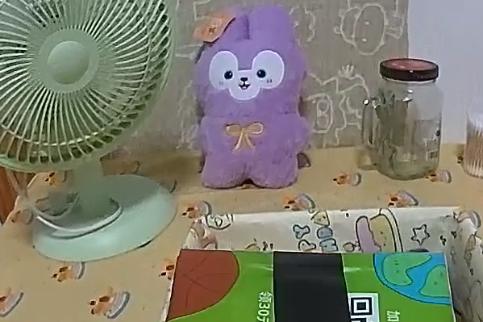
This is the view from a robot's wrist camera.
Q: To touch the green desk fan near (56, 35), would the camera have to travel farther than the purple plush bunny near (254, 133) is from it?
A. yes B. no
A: B
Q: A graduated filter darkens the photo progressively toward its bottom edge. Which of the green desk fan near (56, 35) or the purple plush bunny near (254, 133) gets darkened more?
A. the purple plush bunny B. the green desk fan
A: A
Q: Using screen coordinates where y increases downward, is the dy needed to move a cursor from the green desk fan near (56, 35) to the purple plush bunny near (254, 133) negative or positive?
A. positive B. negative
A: A
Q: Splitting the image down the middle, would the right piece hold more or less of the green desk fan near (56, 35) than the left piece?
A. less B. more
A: A
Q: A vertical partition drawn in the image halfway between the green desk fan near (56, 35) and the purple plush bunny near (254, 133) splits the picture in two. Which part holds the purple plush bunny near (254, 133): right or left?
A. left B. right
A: B
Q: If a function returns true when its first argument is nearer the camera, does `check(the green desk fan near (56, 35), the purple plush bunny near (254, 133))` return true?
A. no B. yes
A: B
